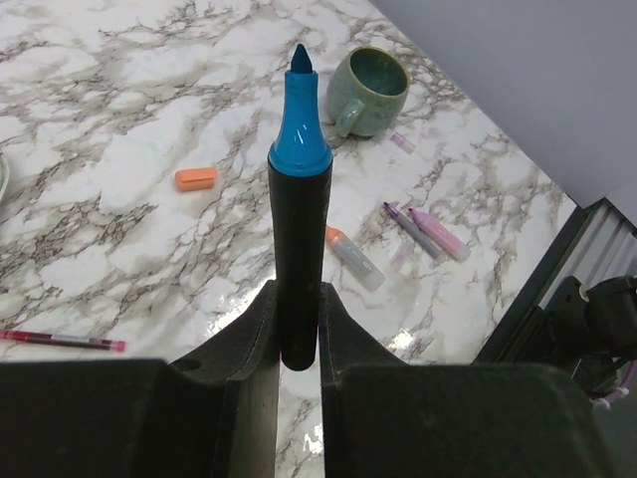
depth of the teal-green mug located at (366, 92) ... 48.5 cm.
depth to the spot at pixel (39, 22) ... 47.1 cm.
depth reading for the black pen located at (299, 259) ... 11.0 cm.
the spot at pixel (175, 45) depth value ... 52.6 cm.
depth of the spot at pixel (596, 383) ... 50.7 cm.
